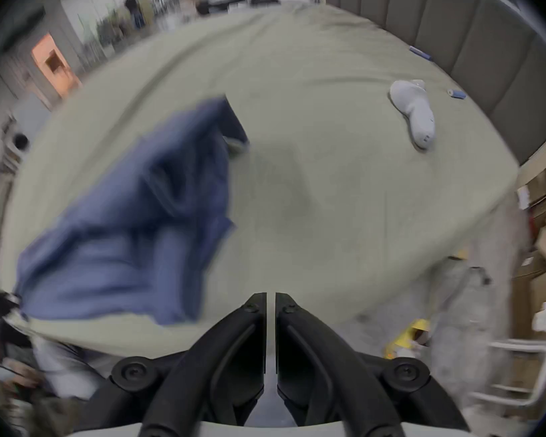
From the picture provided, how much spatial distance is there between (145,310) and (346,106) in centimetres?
33.0

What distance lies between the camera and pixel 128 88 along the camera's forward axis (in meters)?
0.289

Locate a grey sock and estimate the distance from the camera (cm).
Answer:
(414, 113), 18.8 cm

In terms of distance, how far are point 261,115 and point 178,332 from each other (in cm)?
25.2

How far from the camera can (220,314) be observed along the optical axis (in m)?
0.145

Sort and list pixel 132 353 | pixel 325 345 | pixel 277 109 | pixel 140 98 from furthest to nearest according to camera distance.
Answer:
pixel 140 98
pixel 277 109
pixel 132 353
pixel 325 345

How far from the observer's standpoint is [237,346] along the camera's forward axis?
0.207ft

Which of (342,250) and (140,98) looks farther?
(140,98)

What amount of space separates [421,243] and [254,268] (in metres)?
0.164

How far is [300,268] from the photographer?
153 mm

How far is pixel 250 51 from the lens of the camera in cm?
28.5

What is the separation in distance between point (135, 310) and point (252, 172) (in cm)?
18.4

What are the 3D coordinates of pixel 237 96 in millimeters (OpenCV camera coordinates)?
(-50, -172, 230)

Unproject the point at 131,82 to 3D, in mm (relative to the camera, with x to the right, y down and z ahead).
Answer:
(-348, -334, 299)

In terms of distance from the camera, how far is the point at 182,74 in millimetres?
272

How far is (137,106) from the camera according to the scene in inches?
9.83

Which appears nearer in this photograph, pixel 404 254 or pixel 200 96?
pixel 404 254

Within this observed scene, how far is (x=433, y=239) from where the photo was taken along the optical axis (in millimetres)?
153

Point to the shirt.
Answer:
(144, 210)
